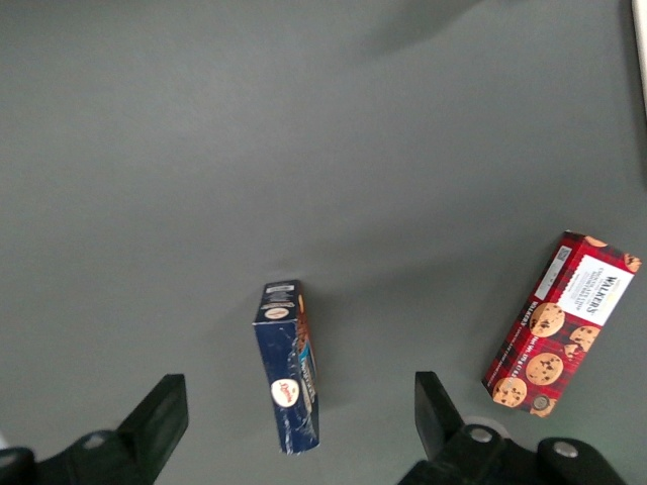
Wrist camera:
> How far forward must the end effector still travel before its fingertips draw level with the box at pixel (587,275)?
26.6 centimetres
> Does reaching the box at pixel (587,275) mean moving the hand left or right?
Right
